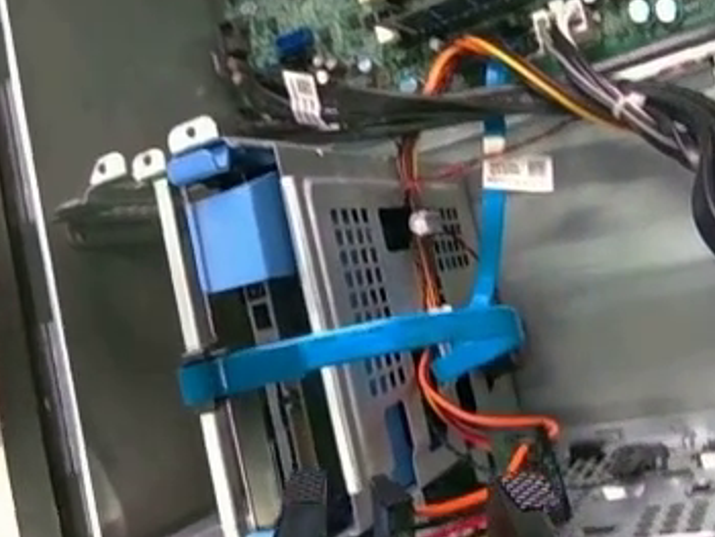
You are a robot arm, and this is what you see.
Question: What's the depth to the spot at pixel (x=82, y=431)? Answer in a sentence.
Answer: That's 24.5 centimeters.

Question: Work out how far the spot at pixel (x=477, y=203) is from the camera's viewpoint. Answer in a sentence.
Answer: The spot at pixel (x=477, y=203) sits about 34.4 centimeters away.

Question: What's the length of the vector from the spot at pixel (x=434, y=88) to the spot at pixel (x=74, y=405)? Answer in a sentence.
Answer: My estimate is 16.6 centimeters.

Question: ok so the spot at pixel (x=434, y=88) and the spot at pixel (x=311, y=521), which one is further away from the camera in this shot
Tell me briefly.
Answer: Probably the spot at pixel (x=434, y=88).

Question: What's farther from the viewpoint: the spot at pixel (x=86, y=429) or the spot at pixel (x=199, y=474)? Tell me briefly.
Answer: Farther: the spot at pixel (x=199, y=474)

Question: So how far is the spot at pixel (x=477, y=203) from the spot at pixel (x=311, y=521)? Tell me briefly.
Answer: Best guess: 22.6 centimeters.

